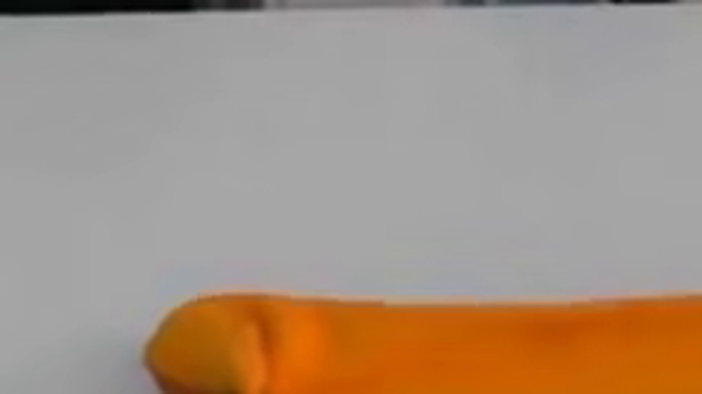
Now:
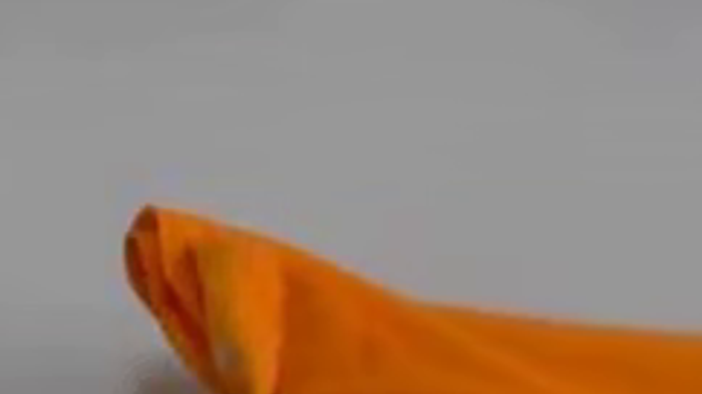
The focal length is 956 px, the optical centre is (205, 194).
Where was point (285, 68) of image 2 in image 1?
out of view
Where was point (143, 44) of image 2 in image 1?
out of view
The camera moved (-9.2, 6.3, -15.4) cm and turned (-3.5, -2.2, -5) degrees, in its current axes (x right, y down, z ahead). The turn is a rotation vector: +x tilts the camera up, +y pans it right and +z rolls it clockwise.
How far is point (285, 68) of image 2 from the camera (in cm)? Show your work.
Match in image 1: out of view, so can't triangulate
Depth ≈ 44.4 cm
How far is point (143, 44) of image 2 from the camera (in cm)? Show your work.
Match in image 1: out of view, so can't triangulate
Depth ≈ 45.2 cm
